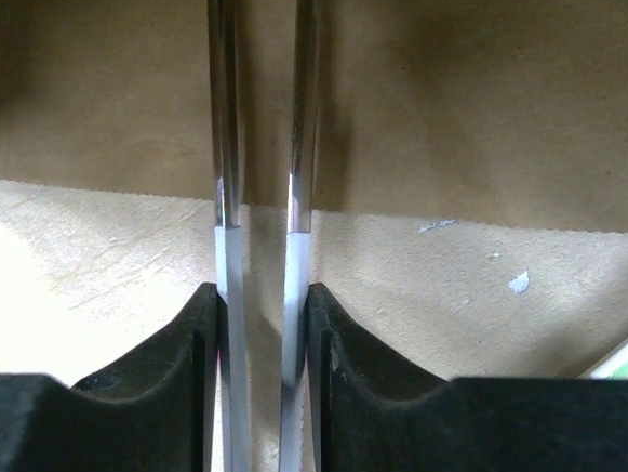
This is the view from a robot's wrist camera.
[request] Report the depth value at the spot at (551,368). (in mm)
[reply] roughly 150 millimetres
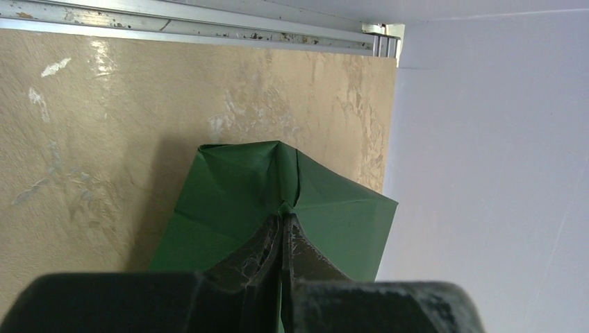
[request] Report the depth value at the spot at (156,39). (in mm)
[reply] roughly 195 millimetres
